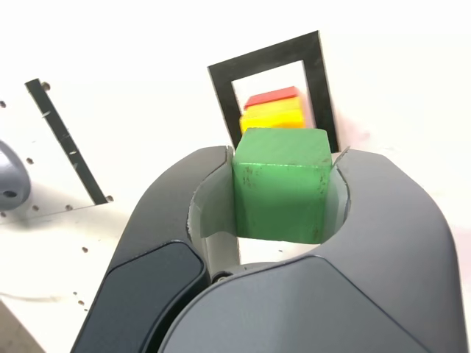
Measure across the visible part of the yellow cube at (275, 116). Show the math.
True span: about 4.0 cm
Edge pixels: (240, 122), (302, 112)
Apparent span = sqrt((302 - 240)^2 + (122 - 112)^2) = 63 px
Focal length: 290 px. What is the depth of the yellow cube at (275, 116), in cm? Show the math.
Depth = focal length * true span / apparent span = 290 * 4.0 / 63 = 18.4 cm
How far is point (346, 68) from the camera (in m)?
0.236
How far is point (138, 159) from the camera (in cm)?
31.1
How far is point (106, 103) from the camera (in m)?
0.288
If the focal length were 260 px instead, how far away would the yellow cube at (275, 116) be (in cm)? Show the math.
Depth = focal length * true span / apparent span = 260 * 4.0 / 63 = 16.5 cm
